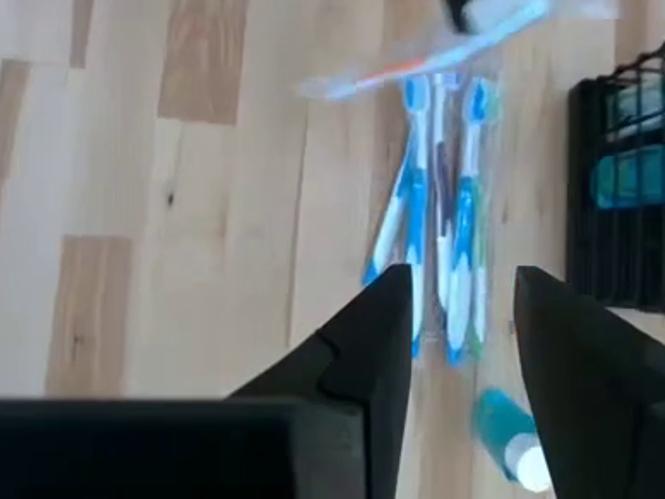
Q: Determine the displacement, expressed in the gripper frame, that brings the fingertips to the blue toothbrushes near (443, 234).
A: right 0.9 centimetres, then down 9.3 centimetres, then forward 22.6 centimetres
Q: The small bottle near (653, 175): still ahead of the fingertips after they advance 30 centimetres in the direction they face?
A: no
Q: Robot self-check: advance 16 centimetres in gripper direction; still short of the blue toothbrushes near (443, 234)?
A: yes
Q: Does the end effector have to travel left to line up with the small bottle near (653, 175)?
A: no
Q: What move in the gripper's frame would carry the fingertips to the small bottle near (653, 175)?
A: right 13.4 centimetres, then down 5.2 centimetres, then forward 21.9 centimetres
